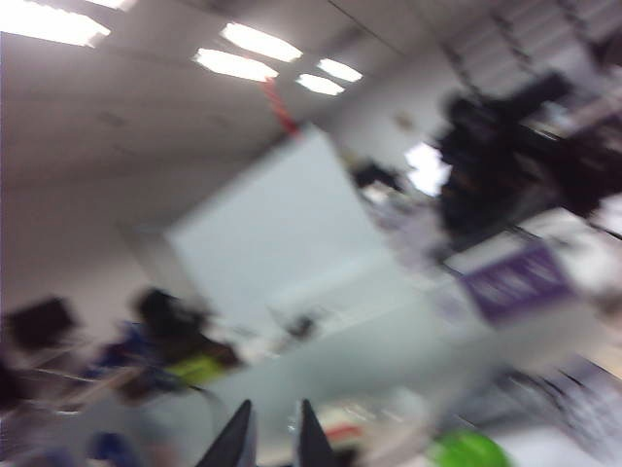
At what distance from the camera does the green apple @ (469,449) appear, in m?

0.42 metres.

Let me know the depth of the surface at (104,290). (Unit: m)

4.37 metres.

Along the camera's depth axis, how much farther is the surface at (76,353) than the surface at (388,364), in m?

3.08 metres.

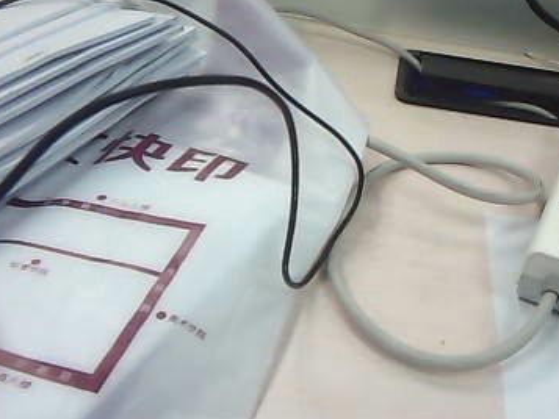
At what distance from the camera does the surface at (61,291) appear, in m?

0.29 metres.

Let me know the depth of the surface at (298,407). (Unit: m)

0.29 metres.

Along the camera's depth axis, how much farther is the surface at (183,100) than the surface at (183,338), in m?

0.15 metres.

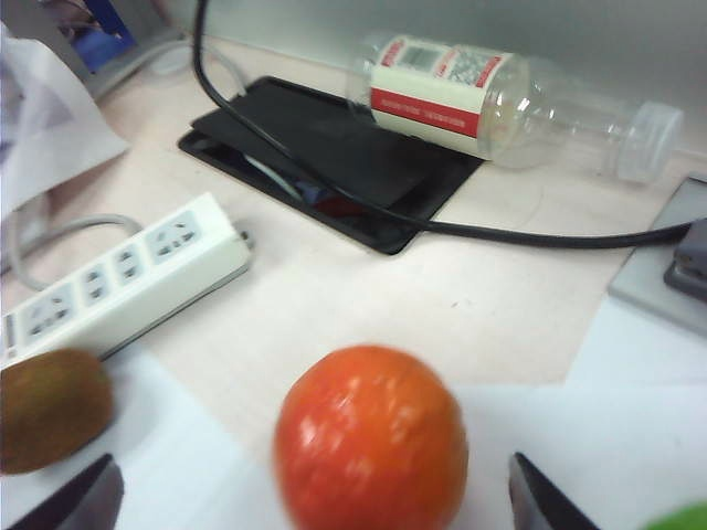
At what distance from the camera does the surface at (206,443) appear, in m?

0.26 metres.

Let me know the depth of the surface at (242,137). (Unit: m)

0.42 metres.

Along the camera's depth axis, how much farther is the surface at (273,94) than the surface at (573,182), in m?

0.15 metres.

